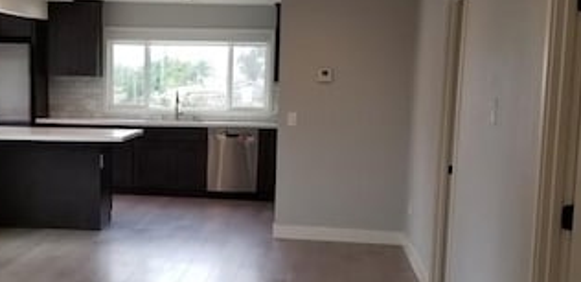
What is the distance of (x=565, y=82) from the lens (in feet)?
9.68

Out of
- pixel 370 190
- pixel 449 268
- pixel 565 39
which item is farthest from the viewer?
pixel 370 190

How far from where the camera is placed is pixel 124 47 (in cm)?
1049

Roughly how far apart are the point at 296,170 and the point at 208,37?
343 centimetres

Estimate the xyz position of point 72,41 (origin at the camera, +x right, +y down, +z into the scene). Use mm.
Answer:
(-2552, -1172, 10005)

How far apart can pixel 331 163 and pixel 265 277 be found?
1764 millimetres

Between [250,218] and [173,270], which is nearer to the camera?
[173,270]

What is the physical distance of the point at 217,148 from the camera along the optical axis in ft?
31.6

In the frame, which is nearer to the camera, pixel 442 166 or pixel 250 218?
pixel 442 166

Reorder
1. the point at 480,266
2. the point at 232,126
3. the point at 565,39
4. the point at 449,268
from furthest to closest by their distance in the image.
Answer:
the point at 232,126, the point at 449,268, the point at 480,266, the point at 565,39

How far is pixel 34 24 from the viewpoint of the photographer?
9733 millimetres

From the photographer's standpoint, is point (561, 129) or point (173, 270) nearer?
point (561, 129)

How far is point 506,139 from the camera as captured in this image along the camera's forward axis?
11.9ft

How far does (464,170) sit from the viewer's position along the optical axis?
4474 millimetres

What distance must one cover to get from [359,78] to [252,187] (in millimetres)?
2721

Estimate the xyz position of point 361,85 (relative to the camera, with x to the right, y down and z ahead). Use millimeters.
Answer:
(578, -457, 7383)

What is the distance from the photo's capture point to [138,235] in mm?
7325

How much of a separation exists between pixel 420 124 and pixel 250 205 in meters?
3.09

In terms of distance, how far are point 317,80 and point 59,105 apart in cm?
430

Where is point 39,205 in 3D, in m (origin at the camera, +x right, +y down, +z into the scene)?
(-2.19, 0.56, 7.39)

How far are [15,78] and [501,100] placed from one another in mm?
7174

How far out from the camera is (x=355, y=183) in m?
7.47

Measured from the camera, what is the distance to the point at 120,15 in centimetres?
1037
